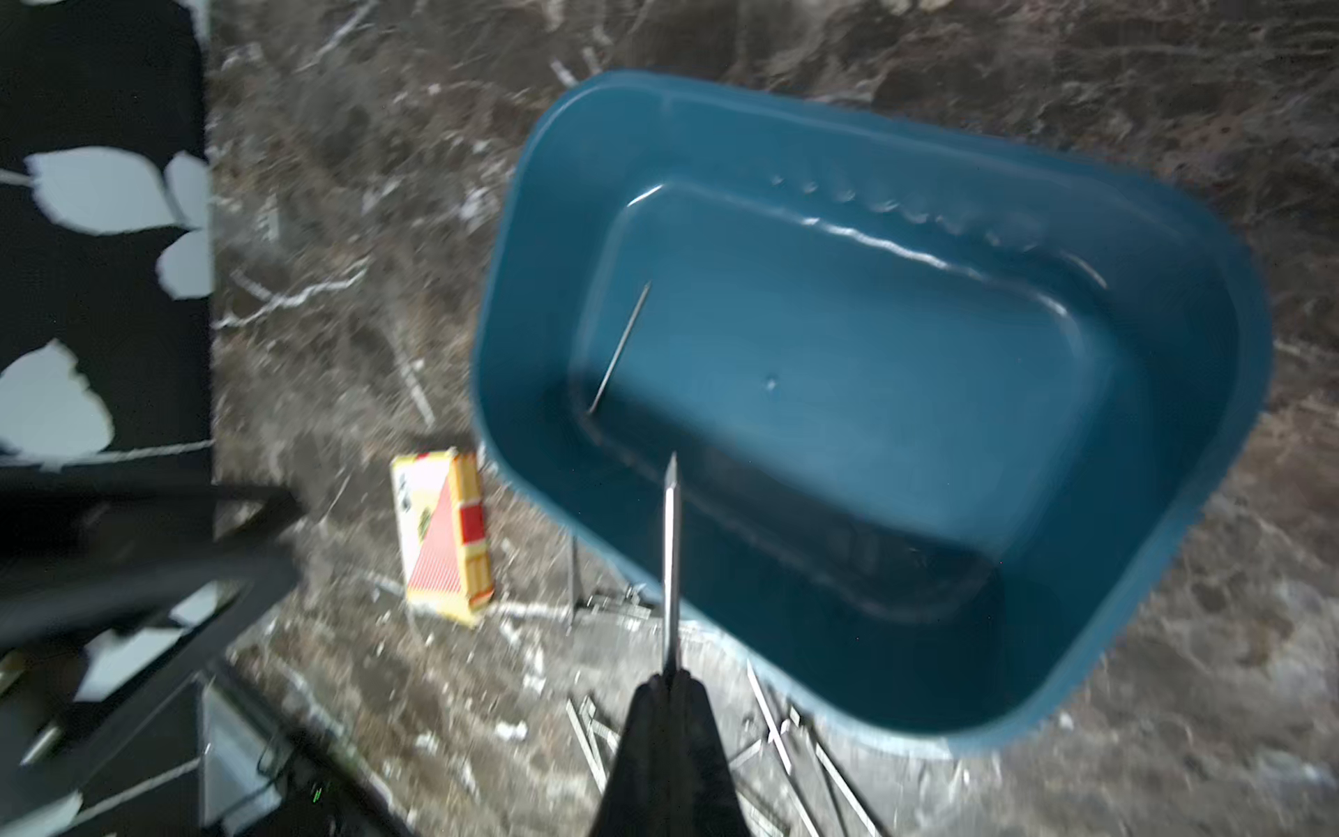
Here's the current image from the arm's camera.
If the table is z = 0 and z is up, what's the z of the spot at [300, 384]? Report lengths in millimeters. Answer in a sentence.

It's 0 mm up.

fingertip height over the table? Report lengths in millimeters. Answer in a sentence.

I'd estimate 141 mm.

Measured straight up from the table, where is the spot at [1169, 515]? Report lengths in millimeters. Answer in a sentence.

It's 67 mm up.

